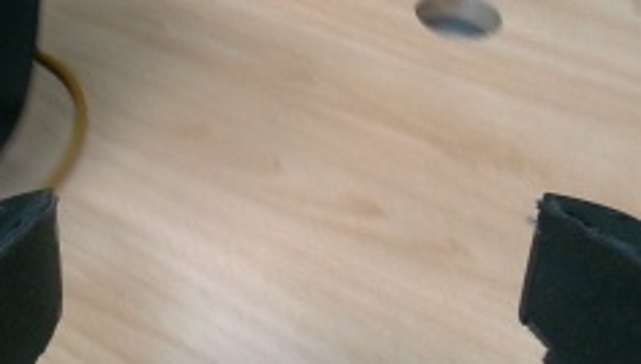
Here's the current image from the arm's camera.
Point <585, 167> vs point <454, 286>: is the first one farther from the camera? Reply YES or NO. YES
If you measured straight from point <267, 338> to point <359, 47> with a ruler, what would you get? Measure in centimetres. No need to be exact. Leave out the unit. 19
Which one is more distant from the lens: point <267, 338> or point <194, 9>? point <194, 9>
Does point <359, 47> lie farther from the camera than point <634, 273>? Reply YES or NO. YES
